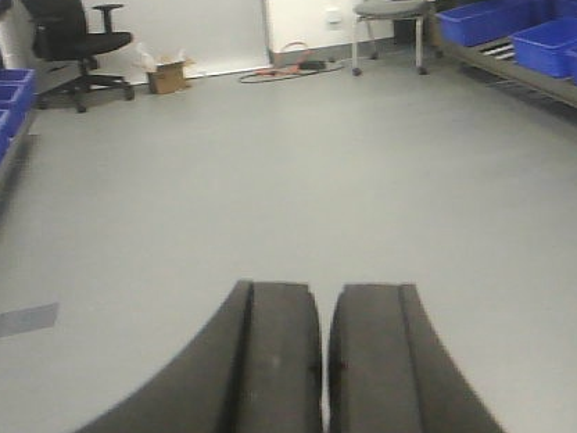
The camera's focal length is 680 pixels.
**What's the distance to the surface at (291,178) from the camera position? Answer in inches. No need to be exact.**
112 inches

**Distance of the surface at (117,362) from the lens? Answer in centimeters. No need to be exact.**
179 centimeters

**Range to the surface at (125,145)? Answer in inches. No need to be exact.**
141 inches

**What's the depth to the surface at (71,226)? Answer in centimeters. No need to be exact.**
264 centimeters

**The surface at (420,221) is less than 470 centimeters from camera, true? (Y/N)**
Y

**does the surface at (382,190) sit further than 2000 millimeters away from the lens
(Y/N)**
Y

